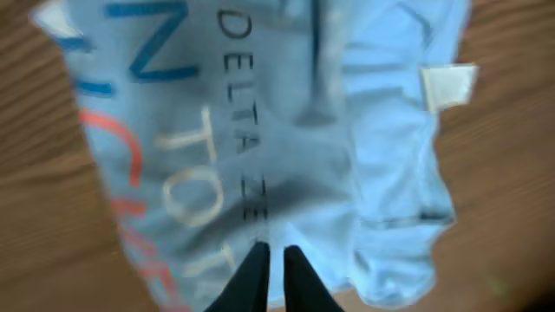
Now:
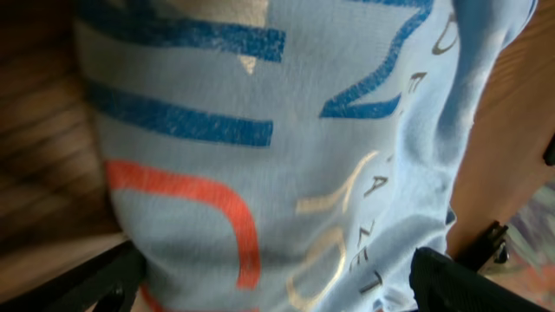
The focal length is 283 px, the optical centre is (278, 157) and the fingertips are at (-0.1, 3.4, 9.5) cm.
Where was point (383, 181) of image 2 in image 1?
[254, 141]
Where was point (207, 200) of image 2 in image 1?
[109, 129]
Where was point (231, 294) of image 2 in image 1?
[128, 188]
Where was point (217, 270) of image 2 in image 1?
[122, 173]
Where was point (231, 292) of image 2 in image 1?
[128, 187]
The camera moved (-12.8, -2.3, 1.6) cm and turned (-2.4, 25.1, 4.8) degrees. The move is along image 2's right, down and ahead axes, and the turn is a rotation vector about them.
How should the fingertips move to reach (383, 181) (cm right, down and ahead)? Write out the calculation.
Same point in image 1: (254, 141)
Lens distortion: small
Corrected for the turn = (254, 141) rotated by (2.4, -25.1, -4.8) degrees = (113, 134)
Parallax in x = 113 − 383 = -270 px
Pixels from centre = 113 − 278 = -165 px
Depth = (focal length × move right − pixels from centre × move ahead) / parallax = (283 × (-12.8) − (-165) × 1.6) / (-270) = (-3622.4 − (-264)) / (-270) = -3358.4 / (-270) = 12.4 cm
Right of the camera = (x − centre x) × depth / focal length = (383 − 278) × 12.4 / 283 = 4.6 cm
Down from the camera = (y − centre y) × depth / focal length = (181 − 157) × 12.4 / 283 = 1.1 cm
Offset = (right, down, depth) − fingertips = (4.6, 1.1, 12.4) − (-0.1, 3.4, 9.5) = (4.7, -2.3, 2.9) cm
Between the fingers? no
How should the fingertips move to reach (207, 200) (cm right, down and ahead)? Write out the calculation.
Same point in image 1: (109, 129)
Lens distortion: small
Corrected for the turn = (109, 129) rotated by (2.4, -25.1, -4.8) degrees = (-147, 128)
Parallax in x = -147 − 207 = -354 px
Pixels from centre = -147 − 278 = -425 px
Depth = (focal length × move right − pixels from centre × move ahead) / parallax = (283 × (-12.8) − (-425) × 1.6) / (-354) = (-3622.4 − (-680)) / (-354) = -2942.4 / (-354) = 8.3 cm
Right of the camera = (x − centre x) × depth / focal length = (207 − 278) × 8.3 / 283 = -2.1 cm
Down from the camera = (y − centre y) × depth / focal length = (200 − 157) × 8.3 / 283 = 1.3 cm
Offset = (right, down, depth) − fingertips = (-2.1, 1.3, 8.3) − (-0.1, 3.4, 9.5) = (-2.0, -2.1, -1.2) cm
Between the fingers? no
